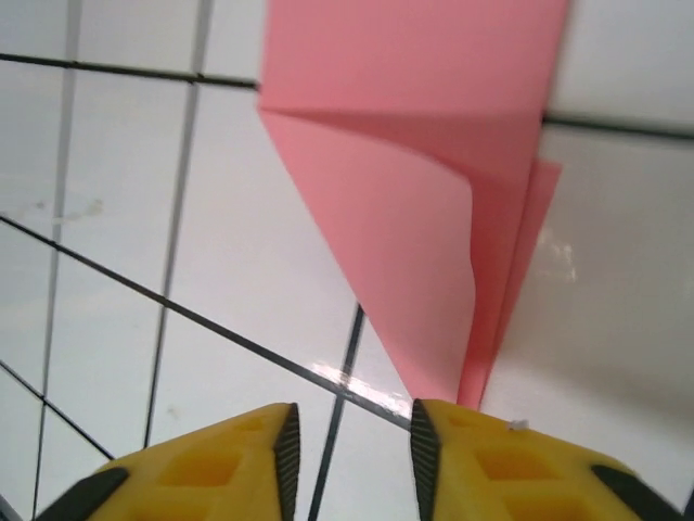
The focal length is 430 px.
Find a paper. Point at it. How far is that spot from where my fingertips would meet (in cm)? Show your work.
Where the fingertips would meet: at (356, 423), depth ≈ 9.3 cm
Paper: at (401, 107), depth ≈ 13.5 cm
Forward = object depth − fingertip depth = 13.5 − 9.3 = 4.2 cm
Right of the fingertips ≈ 1.5 cm
Down from the fingertips ≈ -8.4 cm
Total distance = √(forward² + right² + down²) = √(4.2² + 1.5² + (-8.4)²) = 9.5 cm
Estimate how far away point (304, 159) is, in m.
0.155
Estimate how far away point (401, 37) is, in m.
0.133
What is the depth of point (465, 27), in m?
0.123
